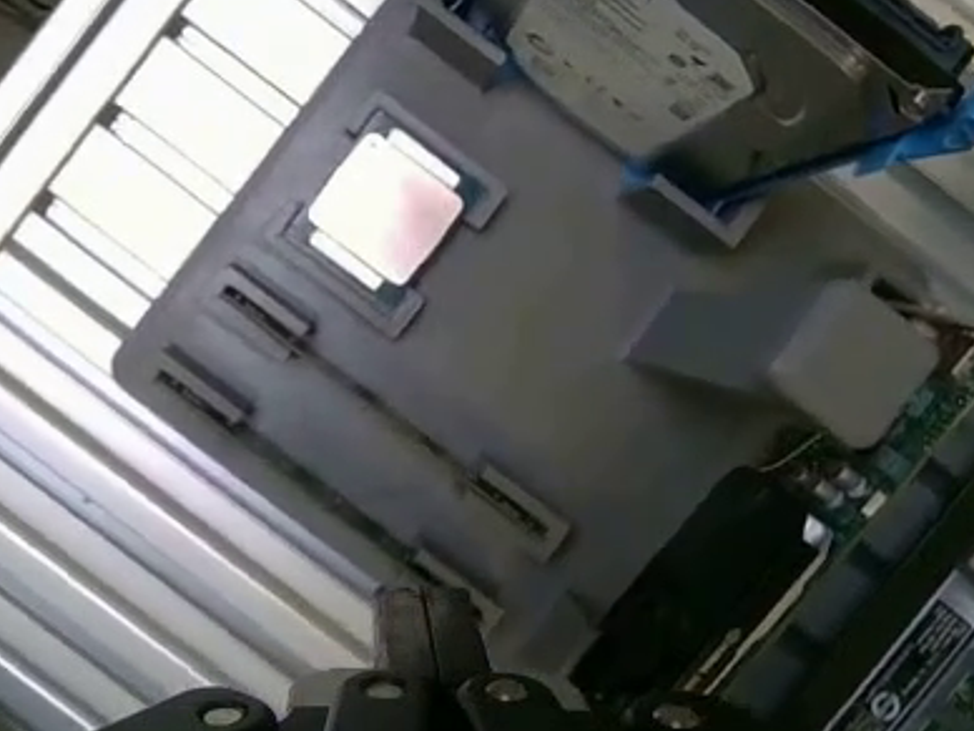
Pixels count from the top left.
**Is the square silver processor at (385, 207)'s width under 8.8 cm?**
Yep

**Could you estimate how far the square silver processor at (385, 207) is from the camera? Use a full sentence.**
From the viewpoint of this photo, the square silver processor at (385, 207) is 13.2 in away.

